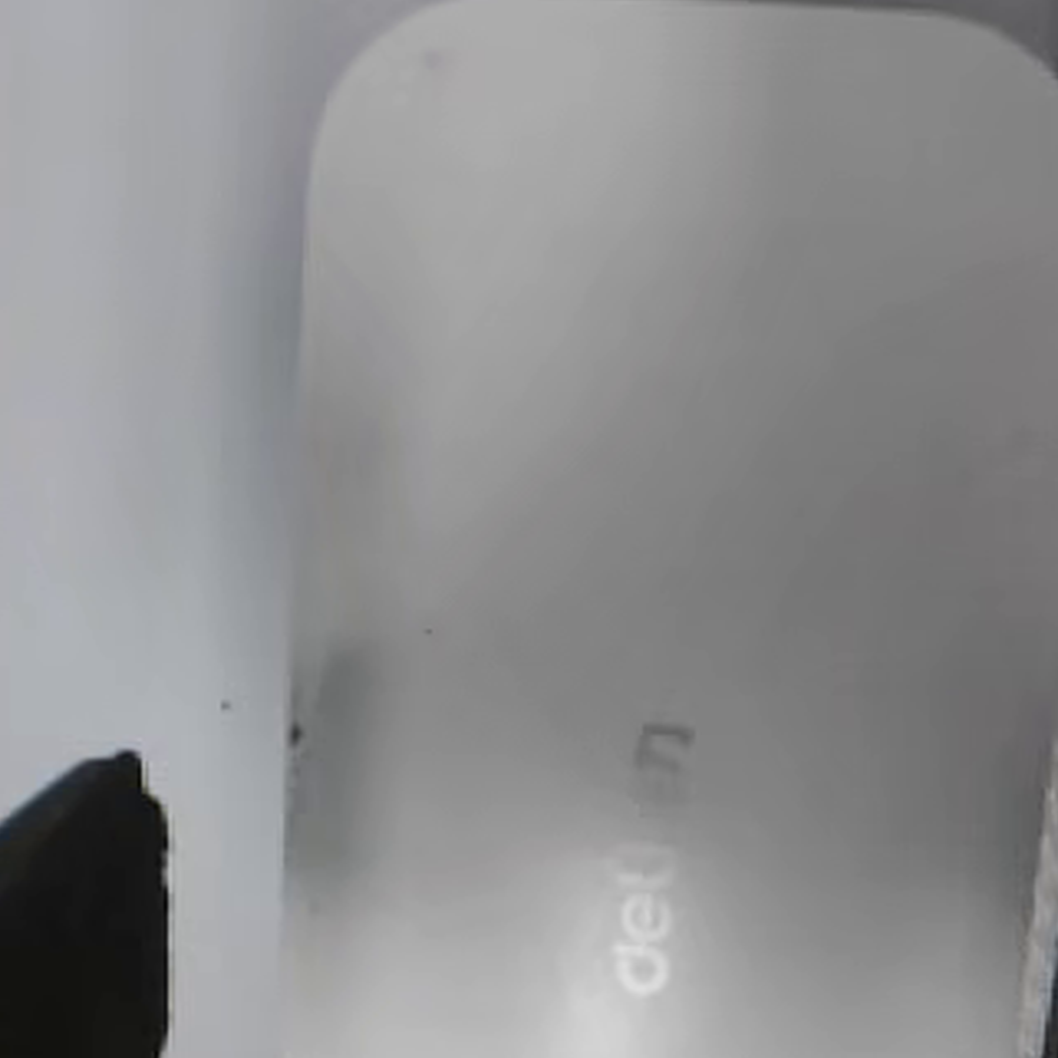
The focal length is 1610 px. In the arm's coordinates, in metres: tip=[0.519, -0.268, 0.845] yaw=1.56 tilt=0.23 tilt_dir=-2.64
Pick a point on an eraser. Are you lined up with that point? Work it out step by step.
Eraser: at (693, 677)
Where the gripper would land: (653, 767)
Offset right in the image ≈ 0.004 m
Offset up in the image ≈ 0.008 m
Image right, in the arm's axes = (cos(yaw), sin(yaw)) = (cos(1.56), sin(1.56)) = (0.011, 1.000)
Image up, in the arm's axes = (-sin(yaw), cos(yaw)) = (-1.000, 0.011)
Move = offset right × image right + offset up × image up = 0.004 × (0.011, 1.000) + 0.008 × (-1.000, 0.011) = (-0.008, 0.004) m
Target = tip + move = (0.519, -0.268) + (-0.008, 0.004) = (0.511, -0.264) m
Distance to move = √((-0.008)² + 0.004²) = 0.009 m
Lined up (within 0.02 m)? 0.009 < 0.02, so yes
